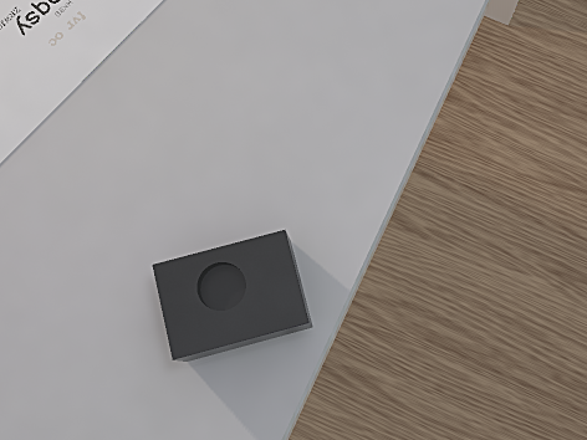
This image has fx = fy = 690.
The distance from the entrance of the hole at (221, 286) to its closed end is 0.3in.
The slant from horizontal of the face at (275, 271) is 0°.
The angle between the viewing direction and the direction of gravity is 14°.
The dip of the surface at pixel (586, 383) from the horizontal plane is 0°.
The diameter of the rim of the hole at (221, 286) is 1.1in.
